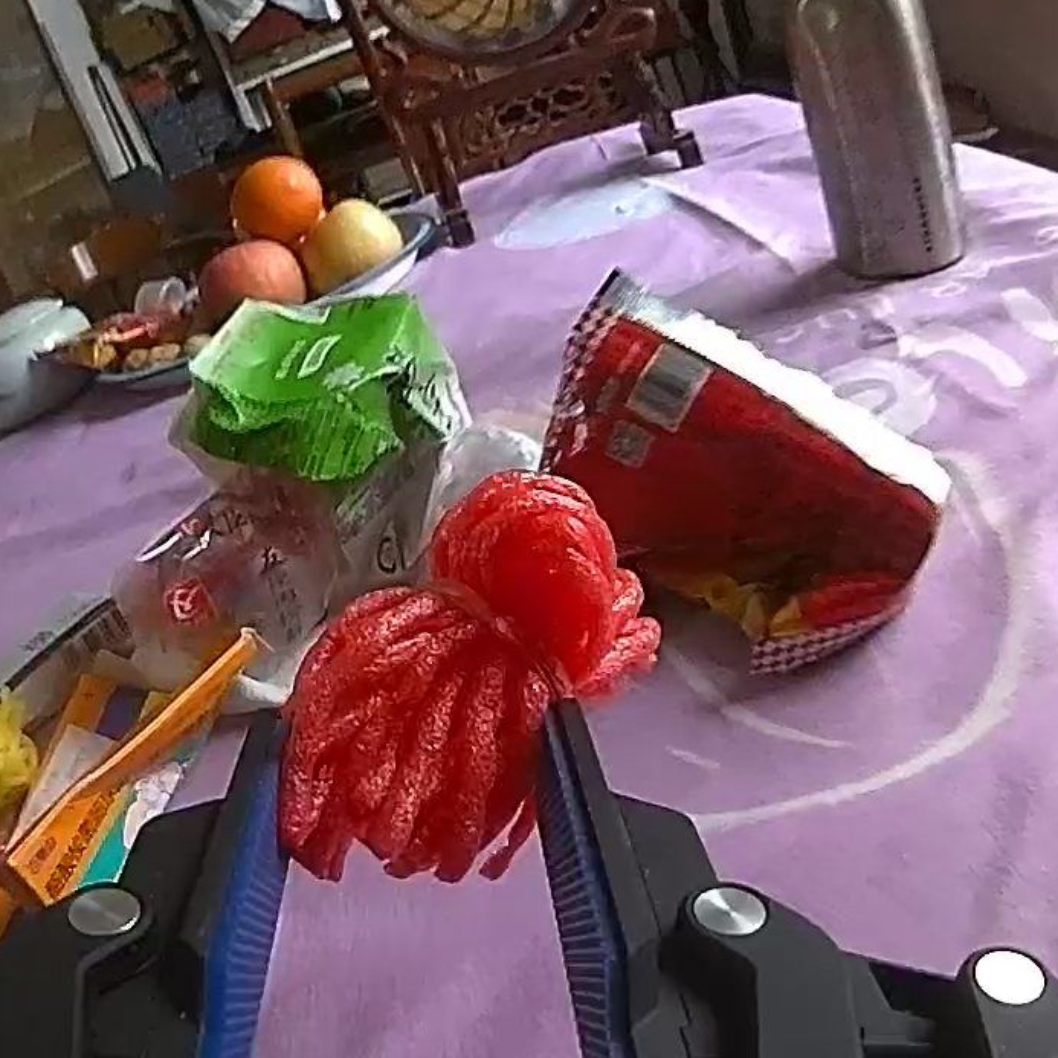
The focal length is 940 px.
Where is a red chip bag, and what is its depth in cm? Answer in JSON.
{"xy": [739, 467], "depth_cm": 22.6}
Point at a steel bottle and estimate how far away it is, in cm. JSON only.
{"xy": [869, 70], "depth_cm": 35.5}
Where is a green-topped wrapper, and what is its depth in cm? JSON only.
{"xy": [327, 406], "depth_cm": 25.8}
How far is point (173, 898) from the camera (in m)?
0.085
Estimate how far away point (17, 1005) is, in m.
0.067
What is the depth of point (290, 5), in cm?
393.4
